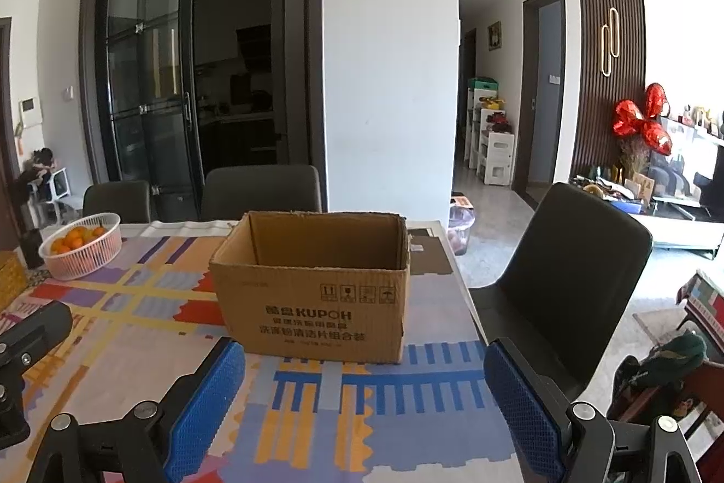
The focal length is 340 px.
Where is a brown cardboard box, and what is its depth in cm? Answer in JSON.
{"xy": [318, 286], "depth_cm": 36.3}
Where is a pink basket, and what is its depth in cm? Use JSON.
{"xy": [84, 264], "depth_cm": 58.5}
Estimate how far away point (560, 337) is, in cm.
67.5
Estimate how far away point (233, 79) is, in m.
3.39
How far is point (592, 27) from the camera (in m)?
1.64
